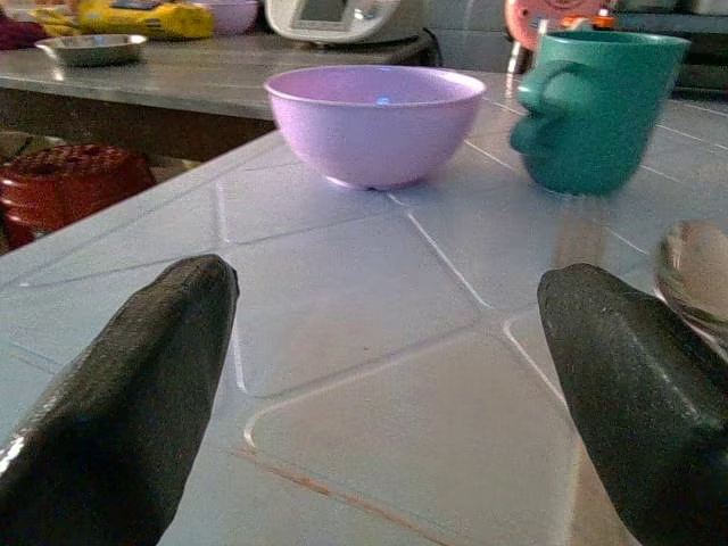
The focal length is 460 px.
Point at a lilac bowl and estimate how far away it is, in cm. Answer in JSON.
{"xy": [375, 125], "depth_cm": 24.8}
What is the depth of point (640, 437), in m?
0.066
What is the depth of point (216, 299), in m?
0.087
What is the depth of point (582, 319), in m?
0.083
